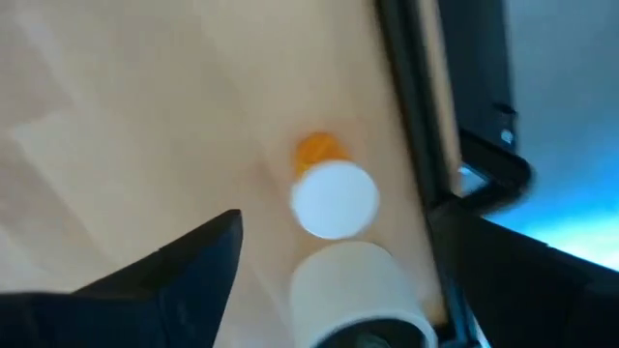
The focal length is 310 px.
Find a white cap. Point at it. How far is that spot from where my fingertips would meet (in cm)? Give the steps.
Where the fingertips would meet: pixel (339, 225), depth ≈ 10.9 cm
White cap: pixel (334, 196), depth ≈ 16.5 cm
Ahead = object depth − fingertip depth = 16.5 − 10.9 = 5.6 cm
Right of the fingertips ≈ 0.3 cm
Down from the fingertips ≈ -0.6 cm
Distance = √(ahead² + right² + down²) = √(5.6² + 0.3² + (-0.6)²) = 5.6 cm
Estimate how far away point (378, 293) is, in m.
0.218
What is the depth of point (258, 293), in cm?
27.3
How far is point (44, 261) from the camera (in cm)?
23.6
